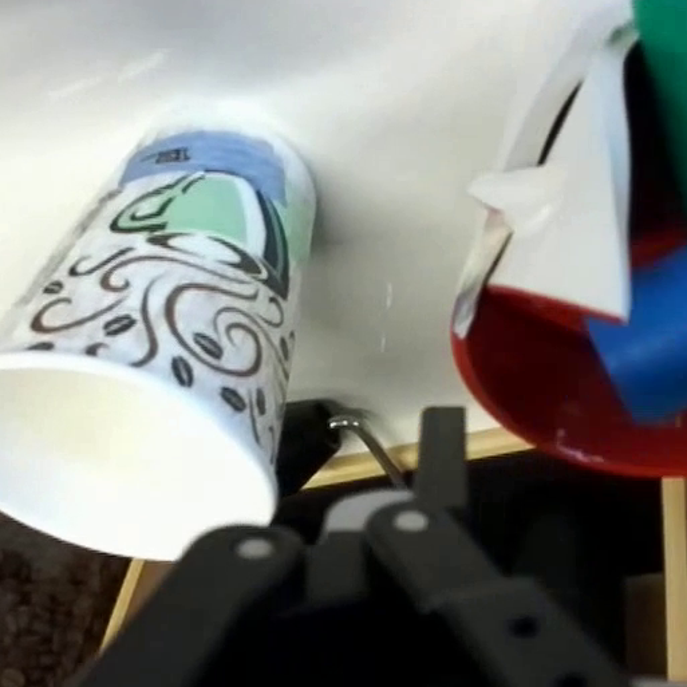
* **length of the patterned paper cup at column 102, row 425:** 0.117 metres.
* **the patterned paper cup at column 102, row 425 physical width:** 0.071 metres.
